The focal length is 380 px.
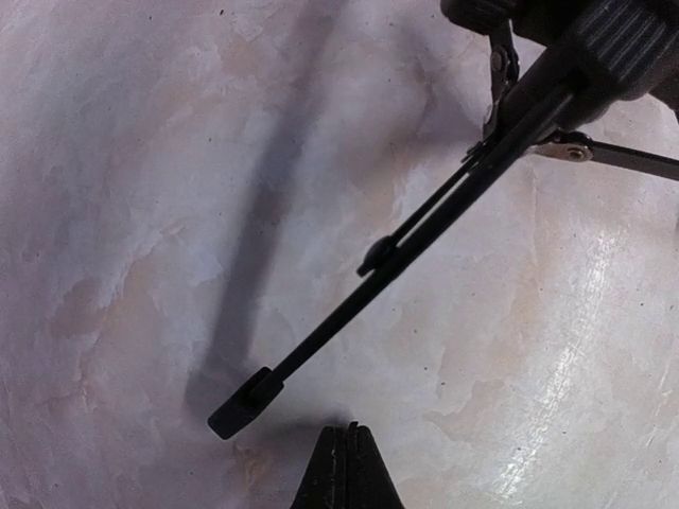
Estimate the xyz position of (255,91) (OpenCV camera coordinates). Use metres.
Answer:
(-0.026, -0.049, 0.104)

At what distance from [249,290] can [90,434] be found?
78 mm

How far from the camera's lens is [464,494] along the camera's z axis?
9.5cm

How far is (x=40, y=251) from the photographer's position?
3.97 inches

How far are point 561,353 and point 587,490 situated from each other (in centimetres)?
5.7

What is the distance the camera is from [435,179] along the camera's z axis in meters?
0.101

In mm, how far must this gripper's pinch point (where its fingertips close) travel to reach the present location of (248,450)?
28

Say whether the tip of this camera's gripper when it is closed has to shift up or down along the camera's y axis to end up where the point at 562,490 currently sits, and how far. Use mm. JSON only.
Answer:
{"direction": "down", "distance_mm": 29}

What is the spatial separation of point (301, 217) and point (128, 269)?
55 mm

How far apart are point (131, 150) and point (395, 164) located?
82mm

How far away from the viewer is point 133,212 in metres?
0.101

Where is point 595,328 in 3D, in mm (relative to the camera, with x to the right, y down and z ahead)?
(80, 23, 98)

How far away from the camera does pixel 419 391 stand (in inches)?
3.83

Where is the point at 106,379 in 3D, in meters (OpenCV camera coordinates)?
(-0.074, 0.039, 0.098)

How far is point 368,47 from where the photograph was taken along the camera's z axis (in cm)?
10.5

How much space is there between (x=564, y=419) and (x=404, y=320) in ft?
0.209

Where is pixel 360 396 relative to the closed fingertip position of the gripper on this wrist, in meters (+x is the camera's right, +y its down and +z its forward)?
(0.004, -0.012, 0.003)

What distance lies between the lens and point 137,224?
0.332 ft

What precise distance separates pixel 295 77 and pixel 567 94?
82 mm

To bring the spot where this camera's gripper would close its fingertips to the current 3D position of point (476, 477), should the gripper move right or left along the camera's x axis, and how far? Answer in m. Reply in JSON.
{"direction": "right", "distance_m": 0.040}

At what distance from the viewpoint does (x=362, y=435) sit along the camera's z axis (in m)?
0.084

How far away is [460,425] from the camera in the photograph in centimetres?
9.6
